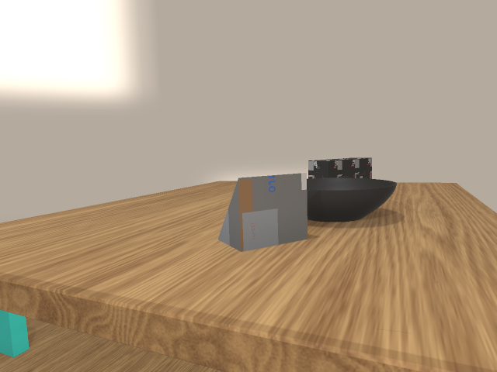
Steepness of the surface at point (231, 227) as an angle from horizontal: 90 degrees
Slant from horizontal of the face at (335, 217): 38 degrees
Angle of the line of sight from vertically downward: 84 degrees
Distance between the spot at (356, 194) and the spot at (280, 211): 112 millimetres
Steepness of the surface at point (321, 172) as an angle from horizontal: 90 degrees
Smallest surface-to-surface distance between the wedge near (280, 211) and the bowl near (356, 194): 36 millimetres
